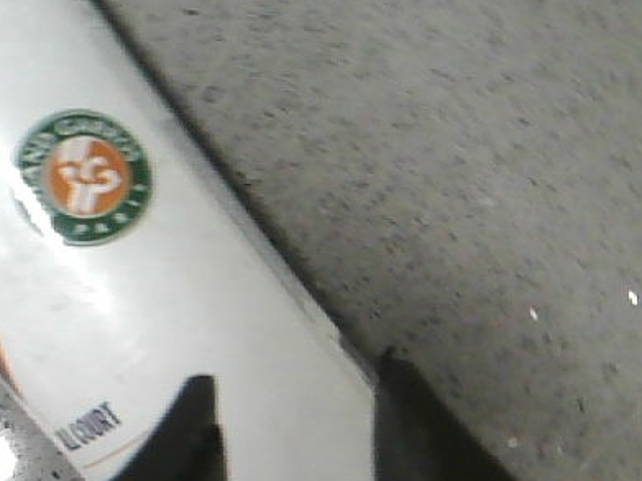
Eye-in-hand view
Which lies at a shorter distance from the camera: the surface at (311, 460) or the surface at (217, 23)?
the surface at (311, 460)

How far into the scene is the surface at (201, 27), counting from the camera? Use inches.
9.9 inches

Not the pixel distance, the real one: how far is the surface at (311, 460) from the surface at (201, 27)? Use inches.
5.5 inches

